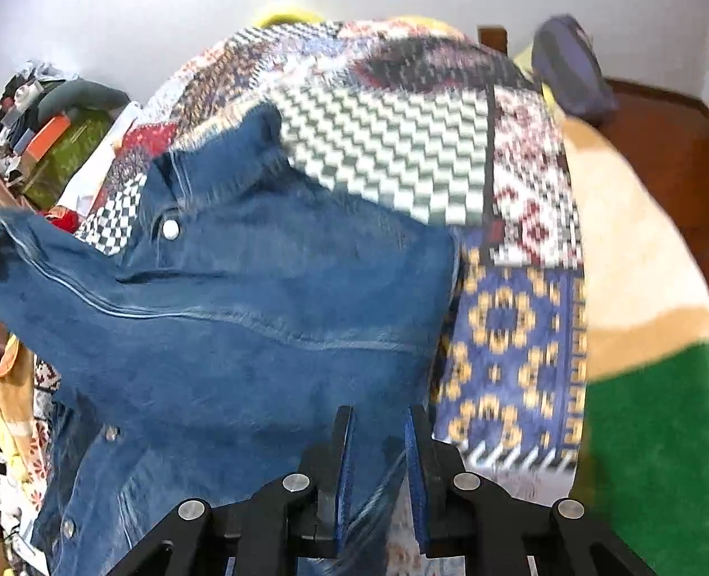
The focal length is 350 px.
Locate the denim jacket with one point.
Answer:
(219, 306)

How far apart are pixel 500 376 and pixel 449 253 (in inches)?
3.51

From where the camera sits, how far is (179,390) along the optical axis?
0.193 metres

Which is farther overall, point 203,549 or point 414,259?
point 414,259

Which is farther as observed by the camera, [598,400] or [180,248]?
[180,248]

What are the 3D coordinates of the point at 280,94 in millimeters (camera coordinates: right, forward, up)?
(-97, 384, 246)

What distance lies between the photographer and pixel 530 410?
0.169 meters

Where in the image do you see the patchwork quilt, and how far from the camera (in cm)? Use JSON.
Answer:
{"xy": [394, 153], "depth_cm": 31.3}

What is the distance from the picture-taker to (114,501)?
0.171 meters

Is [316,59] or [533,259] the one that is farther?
[316,59]

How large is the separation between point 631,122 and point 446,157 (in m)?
1.471

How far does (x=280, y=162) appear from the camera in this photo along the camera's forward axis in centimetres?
28.7

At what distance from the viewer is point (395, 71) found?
0.395 metres

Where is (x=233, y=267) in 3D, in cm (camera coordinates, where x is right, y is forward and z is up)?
(-10.0, 27.6, 1.9)

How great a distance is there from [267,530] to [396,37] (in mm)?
670

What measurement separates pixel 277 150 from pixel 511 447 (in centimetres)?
29.5

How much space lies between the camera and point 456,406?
18.9cm

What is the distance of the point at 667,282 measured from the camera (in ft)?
0.548

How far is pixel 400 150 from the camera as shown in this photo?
1.029 feet
